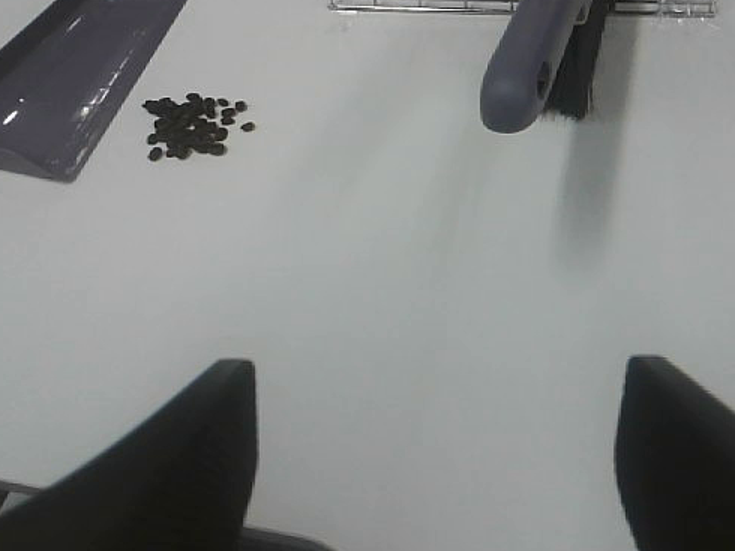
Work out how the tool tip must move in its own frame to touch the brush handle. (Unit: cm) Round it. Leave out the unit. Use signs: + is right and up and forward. +6, +4, +27
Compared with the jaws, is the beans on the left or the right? left
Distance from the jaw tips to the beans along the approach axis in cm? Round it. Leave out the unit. 41
